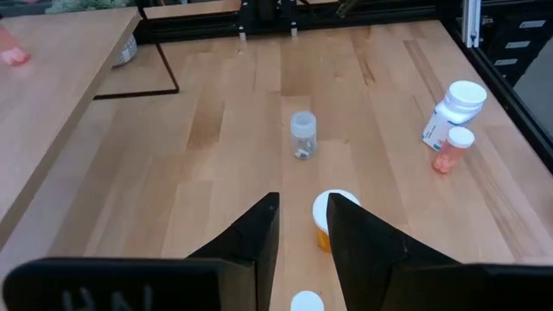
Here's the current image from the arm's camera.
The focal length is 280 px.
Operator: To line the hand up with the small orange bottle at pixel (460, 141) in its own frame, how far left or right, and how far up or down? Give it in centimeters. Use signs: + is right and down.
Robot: (18.9, 3.1)
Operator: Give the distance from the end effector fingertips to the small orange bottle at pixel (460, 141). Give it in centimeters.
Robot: 27.5
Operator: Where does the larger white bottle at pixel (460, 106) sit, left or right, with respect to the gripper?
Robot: right
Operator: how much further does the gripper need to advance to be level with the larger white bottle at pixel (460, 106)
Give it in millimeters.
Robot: 223
